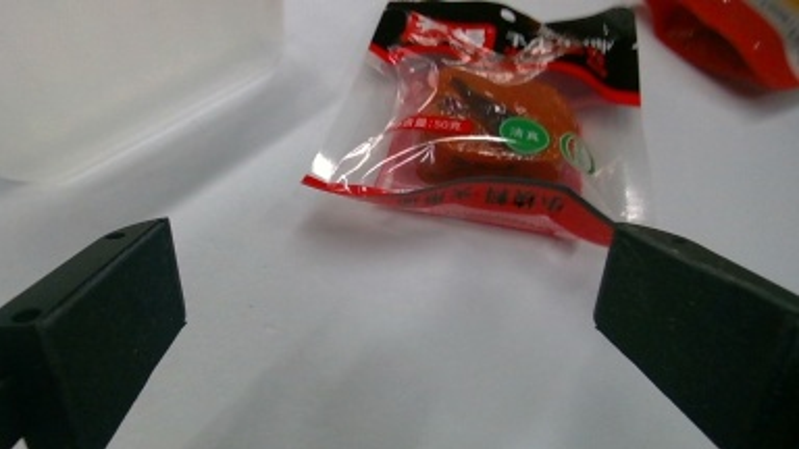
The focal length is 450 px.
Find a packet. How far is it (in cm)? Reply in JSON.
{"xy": [487, 131], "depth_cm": 15.4}
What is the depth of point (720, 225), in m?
0.167
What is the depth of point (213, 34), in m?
0.174
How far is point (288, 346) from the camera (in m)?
0.140
